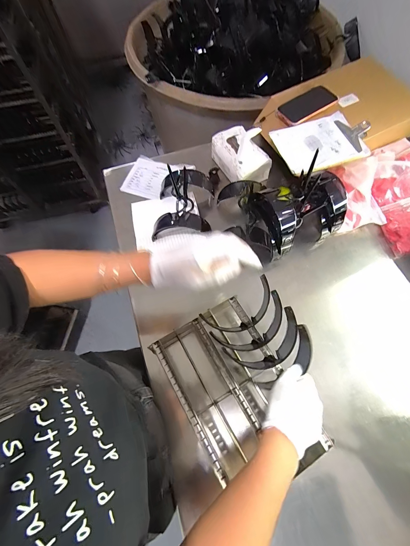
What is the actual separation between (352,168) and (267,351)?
52.0 cm

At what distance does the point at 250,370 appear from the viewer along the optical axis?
505 mm

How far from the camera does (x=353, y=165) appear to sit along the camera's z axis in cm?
65.5

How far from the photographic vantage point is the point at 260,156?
0.646 meters

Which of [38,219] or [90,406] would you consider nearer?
[90,406]

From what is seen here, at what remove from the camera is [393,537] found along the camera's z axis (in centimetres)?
43.5

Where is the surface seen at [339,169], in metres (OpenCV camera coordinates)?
(0.343, -0.265, 0.646)

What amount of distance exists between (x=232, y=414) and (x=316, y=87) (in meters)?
0.909

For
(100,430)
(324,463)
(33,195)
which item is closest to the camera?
(100,430)

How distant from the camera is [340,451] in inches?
19.52

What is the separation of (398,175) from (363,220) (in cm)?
17.0

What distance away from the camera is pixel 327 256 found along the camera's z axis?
64.0cm

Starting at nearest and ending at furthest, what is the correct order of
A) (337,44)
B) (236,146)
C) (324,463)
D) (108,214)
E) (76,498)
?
1. (76,498)
2. (324,463)
3. (236,146)
4. (337,44)
5. (108,214)

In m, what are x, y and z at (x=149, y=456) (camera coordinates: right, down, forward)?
(-0.080, 0.265, 0.366)

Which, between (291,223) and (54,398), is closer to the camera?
(54,398)

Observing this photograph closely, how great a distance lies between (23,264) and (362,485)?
2.243ft

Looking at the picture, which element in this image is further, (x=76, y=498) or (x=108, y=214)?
(x=108, y=214)

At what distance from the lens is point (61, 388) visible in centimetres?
23.9

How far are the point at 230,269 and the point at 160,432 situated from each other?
0.313m

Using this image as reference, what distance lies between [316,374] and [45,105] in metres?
1.474

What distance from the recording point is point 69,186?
58.39 inches

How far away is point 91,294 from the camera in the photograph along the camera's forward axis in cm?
37.4

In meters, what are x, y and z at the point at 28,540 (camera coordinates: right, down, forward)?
(-0.109, 0.166, 0.157)
